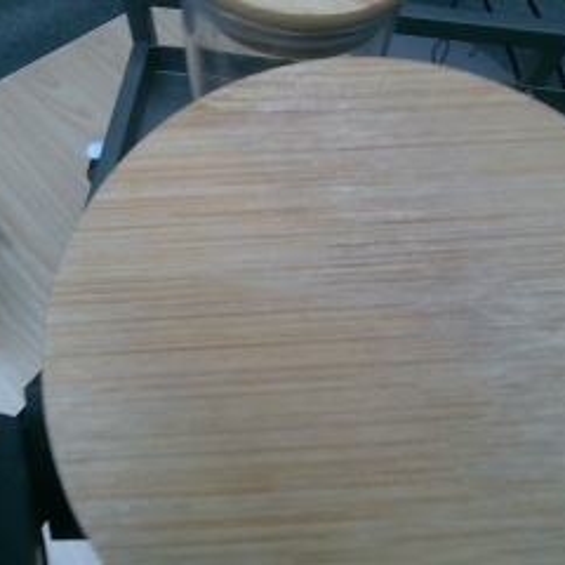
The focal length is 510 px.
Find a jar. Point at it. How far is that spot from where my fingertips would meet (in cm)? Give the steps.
Where the fingertips would meet: pixel (329, 312), depth ≈ 11.2 cm
Jar: pixel (250, 36), depth ≈ 13.2 cm
Ahead = object depth − fingertip depth = 13.2 − 11.2 = 2.0 cm
Right of the fingertips ≈ -1.9 cm
Down from the fingertips ≈ -7.0 cm
Straight-line distance = √(ahead² + right² + down²) = √(2.0² + (-1.9)² + (-7.0)²) = 7.5 cm
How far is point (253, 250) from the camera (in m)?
0.064
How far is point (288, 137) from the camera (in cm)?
6.8
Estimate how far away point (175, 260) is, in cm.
6.4
